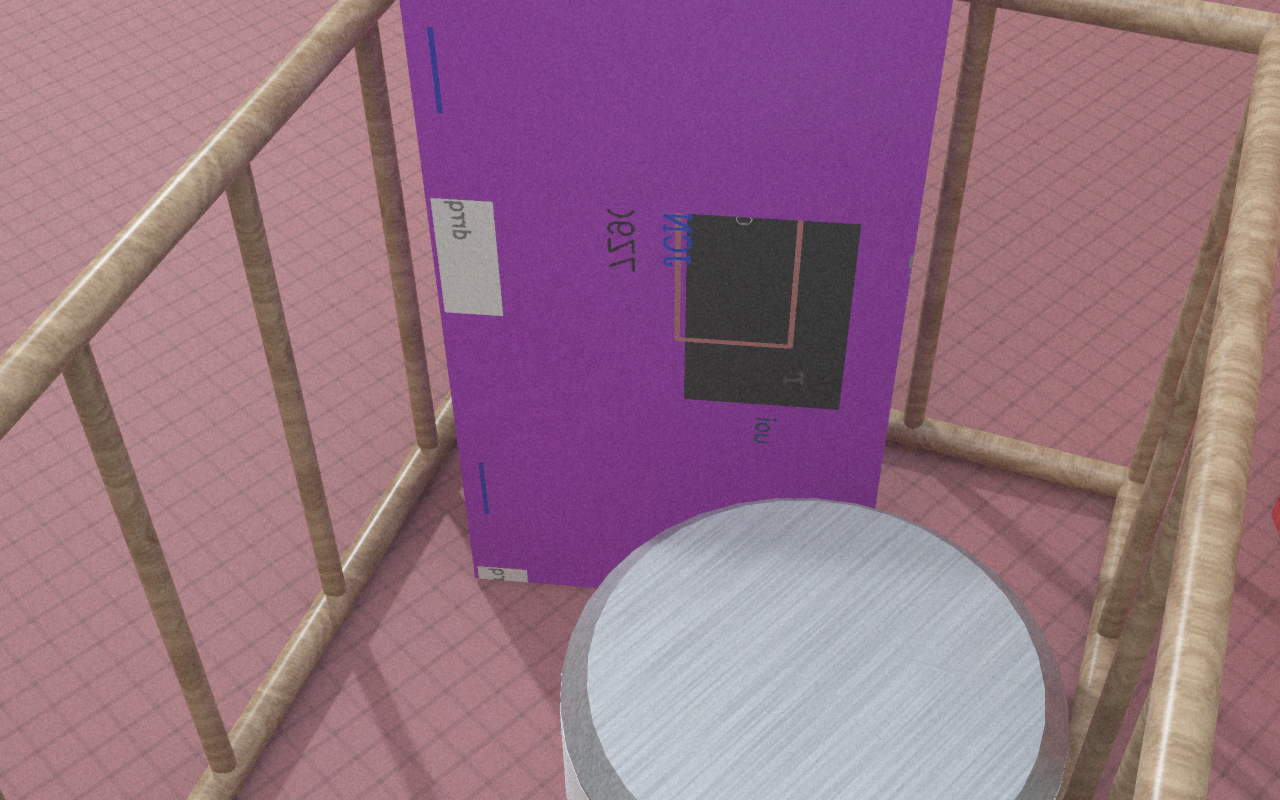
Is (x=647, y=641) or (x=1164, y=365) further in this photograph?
(x=1164, y=365)

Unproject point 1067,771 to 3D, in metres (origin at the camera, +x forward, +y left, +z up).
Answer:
(0.330, -0.090, -0.078)

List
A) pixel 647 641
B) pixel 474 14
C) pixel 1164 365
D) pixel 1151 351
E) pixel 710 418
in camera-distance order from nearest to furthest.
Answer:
pixel 647 641, pixel 474 14, pixel 710 418, pixel 1164 365, pixel 1151 351

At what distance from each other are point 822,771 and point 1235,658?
0.603ft

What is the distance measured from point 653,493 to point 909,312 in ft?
0.424

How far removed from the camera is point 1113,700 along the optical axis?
0.289 meters

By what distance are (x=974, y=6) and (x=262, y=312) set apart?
154 mm

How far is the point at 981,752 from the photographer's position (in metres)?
0.217

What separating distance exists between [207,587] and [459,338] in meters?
0.105

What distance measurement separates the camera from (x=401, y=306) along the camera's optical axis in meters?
0.362

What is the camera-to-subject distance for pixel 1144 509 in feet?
1.060

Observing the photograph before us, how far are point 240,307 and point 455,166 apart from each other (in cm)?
17.9

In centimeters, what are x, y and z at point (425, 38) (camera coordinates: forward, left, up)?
(27.0, 3.7, 6.2)

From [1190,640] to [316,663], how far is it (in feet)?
0.713

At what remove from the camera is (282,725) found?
0.350 m

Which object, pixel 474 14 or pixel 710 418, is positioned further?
pixel 710 418

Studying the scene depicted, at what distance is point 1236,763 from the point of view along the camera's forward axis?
0.341 m

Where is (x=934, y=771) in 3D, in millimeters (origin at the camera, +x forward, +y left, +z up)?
(215, -40, -51)

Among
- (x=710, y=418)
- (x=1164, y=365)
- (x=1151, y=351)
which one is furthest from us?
(x=1151, y=351)

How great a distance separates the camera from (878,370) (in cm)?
31.5

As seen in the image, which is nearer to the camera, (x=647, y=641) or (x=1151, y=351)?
(x=647, y=641)

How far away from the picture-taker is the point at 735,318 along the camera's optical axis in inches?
12.16

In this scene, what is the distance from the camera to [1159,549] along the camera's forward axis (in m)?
0.260
